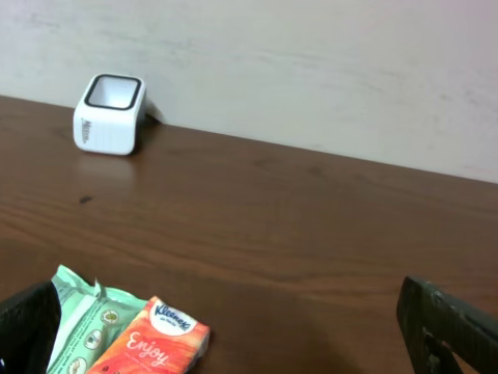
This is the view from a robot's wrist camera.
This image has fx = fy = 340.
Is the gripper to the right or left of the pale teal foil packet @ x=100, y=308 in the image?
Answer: right
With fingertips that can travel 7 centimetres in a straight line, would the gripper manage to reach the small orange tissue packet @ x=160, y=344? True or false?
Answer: False
